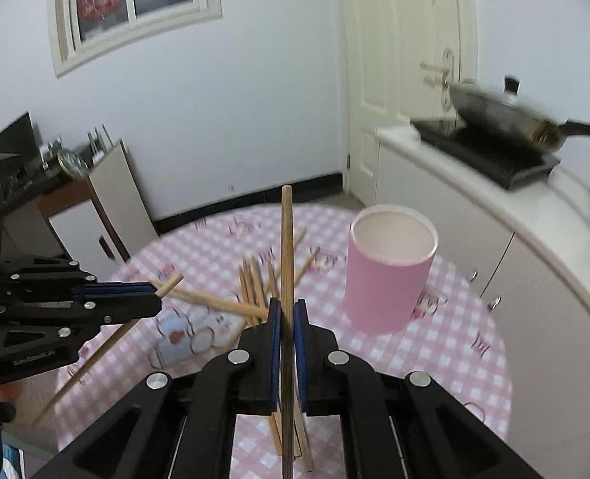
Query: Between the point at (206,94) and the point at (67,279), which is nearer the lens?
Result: the point at (67,279)
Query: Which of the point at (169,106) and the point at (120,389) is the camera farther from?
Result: the point at (169,106)
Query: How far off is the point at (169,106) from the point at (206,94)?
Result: 0.22m
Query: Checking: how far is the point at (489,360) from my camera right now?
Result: 0.20m
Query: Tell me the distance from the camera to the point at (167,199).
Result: 1.56m
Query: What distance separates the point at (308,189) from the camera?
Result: 1.86m
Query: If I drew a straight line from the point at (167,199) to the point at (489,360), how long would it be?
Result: 1.75m
